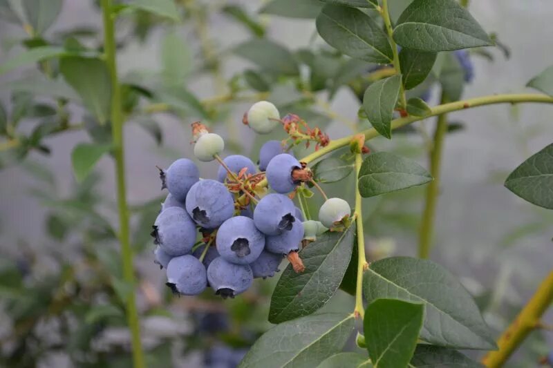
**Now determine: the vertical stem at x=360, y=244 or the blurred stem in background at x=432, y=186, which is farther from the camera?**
It's the blurred stem in background.

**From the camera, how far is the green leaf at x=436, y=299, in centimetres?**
Close to 28.3 cm.

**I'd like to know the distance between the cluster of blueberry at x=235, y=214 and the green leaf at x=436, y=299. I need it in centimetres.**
Straight line: 7.1 cm.

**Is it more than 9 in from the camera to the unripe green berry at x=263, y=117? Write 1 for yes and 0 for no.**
1

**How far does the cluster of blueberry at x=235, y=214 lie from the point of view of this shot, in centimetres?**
30.2 cm or so.

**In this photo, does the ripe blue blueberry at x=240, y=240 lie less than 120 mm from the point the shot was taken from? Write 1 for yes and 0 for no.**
0

